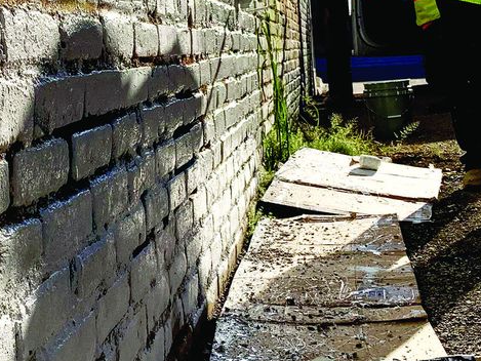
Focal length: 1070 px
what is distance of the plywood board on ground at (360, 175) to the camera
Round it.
4.7m
